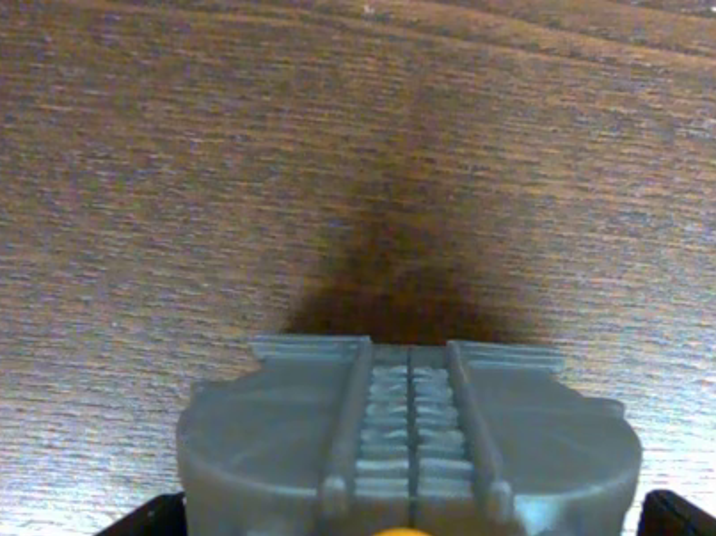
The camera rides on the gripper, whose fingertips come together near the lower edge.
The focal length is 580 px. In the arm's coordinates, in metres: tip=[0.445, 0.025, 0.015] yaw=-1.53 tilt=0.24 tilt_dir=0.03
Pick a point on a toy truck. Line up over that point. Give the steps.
Toy truck: at (409, 426)
Spot straight below the gripper: (415, 455)
Error right in the image ≈ -0.001 m
Error up in the image ≈ 0.024 m
Image right, in the arm's axes = (cos(yaw), sin(yaw)) = (cos(-1.53), sin(-1.53)) = (0.041, -0.999)
Image up, in the arm's axes = (-sin(yaw), cos(yaw)) = (0.999, 0.041)
Move = error right × image right + error up × image up = -0.001 × (0.041, -0.999) + 0.024 × (0.999, 0.041) = (0.024, 0.002) m
Target = tip + move = (0.445, 0.025) + (0.024, 0.002) = (0.469, 0.027) m
Length of the move = √(0.024² + 0.002²) = 0.024 m
Lined up before moving (within 0.02 m)? 0.024 ≥ 0.02, so no
